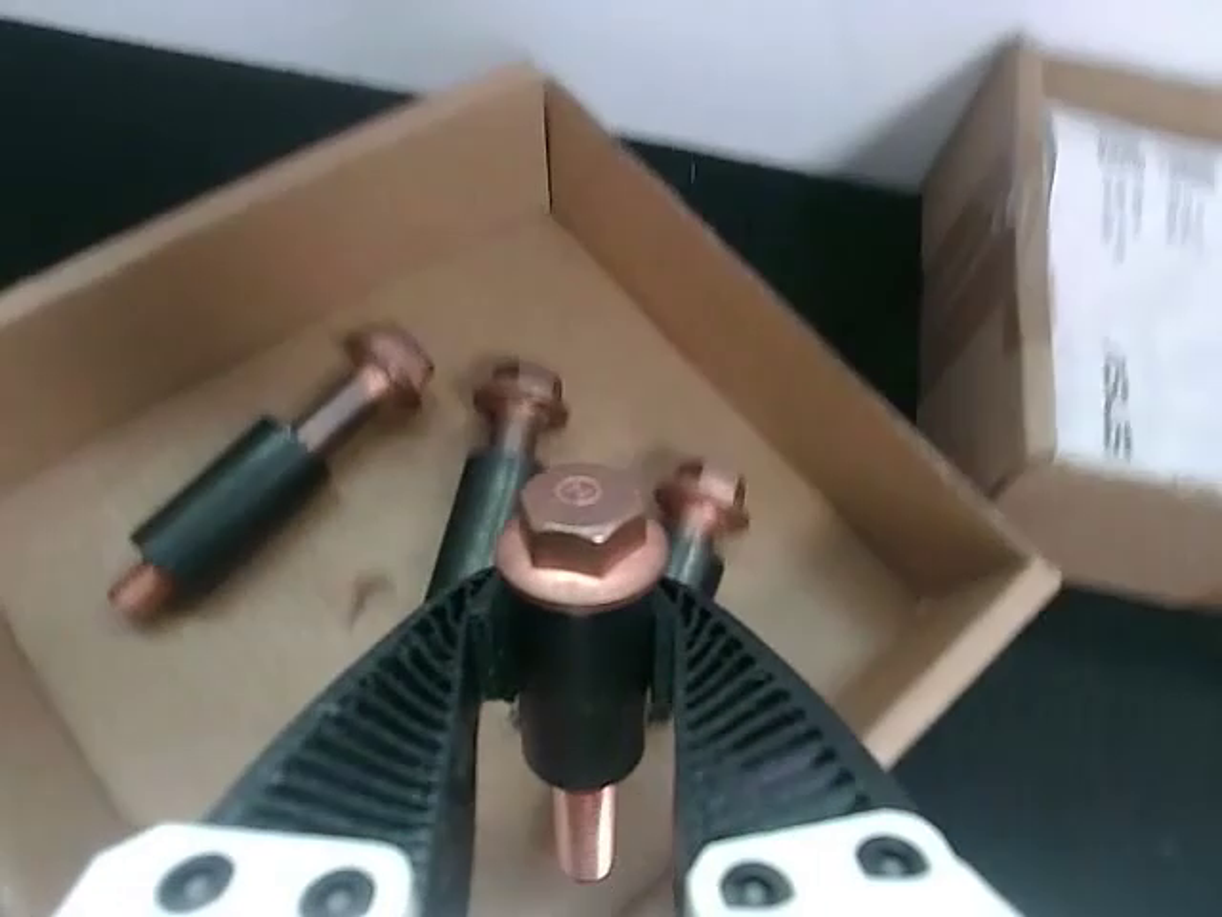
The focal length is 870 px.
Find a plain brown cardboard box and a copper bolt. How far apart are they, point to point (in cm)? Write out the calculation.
Plain brown cardboard box: pixel (1117, 533), depth ≈ 17.6 cm
Copper bolt: pixel (520, 400), depth ≈ 19.2 cm
Gap in the image plane ≈ 12.5 cm
Depth gap = 19.2 − 17.6 = 1.6 cm
Straight-line distance = √(gap in the image plane² + depth gap²) = √(12.5² + 1.6²) = 12.6 cm
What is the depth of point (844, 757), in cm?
9.1
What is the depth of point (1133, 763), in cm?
18.4
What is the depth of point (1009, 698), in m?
0.187
